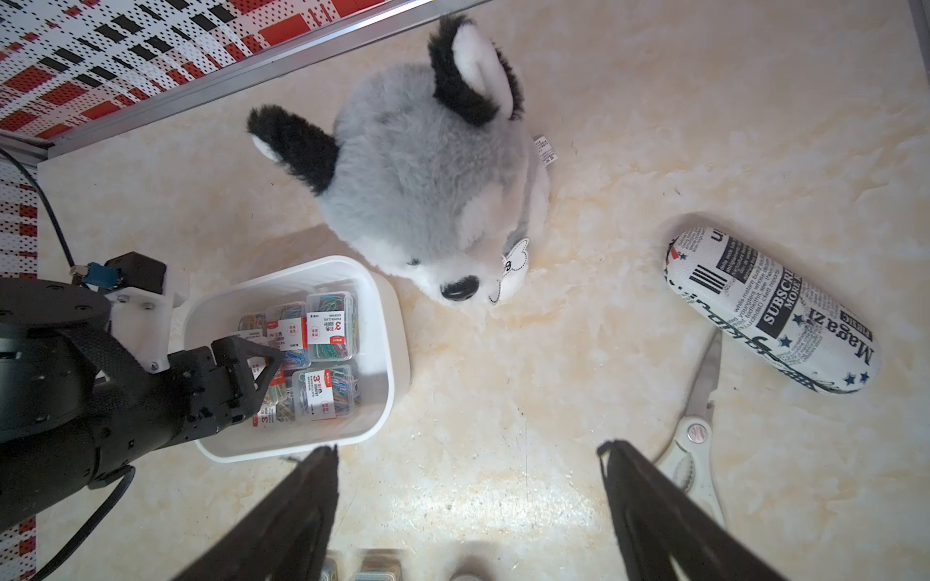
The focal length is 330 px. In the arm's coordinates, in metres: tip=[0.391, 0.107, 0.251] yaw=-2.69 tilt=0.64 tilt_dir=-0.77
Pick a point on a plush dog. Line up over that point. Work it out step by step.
Plush dog: at (427, 178)
Where the gripper would land: (530, 373)
Error right in the picture ≈ -0.025 m
Error up in the picture ≈ 0.097 m
Picture right, in the arm's axes = (cos(yaw), sin(yaw)) = (cos(-2.69), sin(-2.69)) = (-0.900, -0.436)
Picture up, in the arm's axes = (-sin(yaw), cos(yaw)) = (0.436, -0.900)
Move = error right · picture right + error up · picture up = -0.025 · (-0.900, -0.436) + 0.097 · (0.436, -0.900) = (0.065, -0.076) m
Target = tip + move = (0.391, 0.107) + (0.065, -0.076) = (0.456, 0.031) m
Distance to move = √(0.065² + (-0.076)²) = 0.100 m
Lined up already (within 0.02 m)? 0.100 ≥ 0.02, so no
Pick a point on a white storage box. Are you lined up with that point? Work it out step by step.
White storage box: at (240, 436)
Where the gripper would land: (530, 373)
Error right in the picture ≈ -0.316 m
Error up in the picture ≈ -0.071 m
Picture right, in the arm's axes = (cos(yaw), sin(yaw)) = (cos(-2.69), sin(-2.69)) = (-0.900, -0.436)
Picture up, in the arm's axes = (-sin(yaw), cos(yaw)) = (0.436, -0.900)
Move = error right · picture right + error up · picture up = -0.316 · (-0.900, -0.436) + (-0.071) · (0.436, -0.900) = (0.253, 0.202) m
Target = tip + move = (0.391, 0.107) + (0.253, 0.202) = (0.644, 0.309) m
Distance to move = √(0.253² + 0.202²) = 0.324 m
Lined up (within 0.02 m)? 0.324 ≥ 0.02, so no
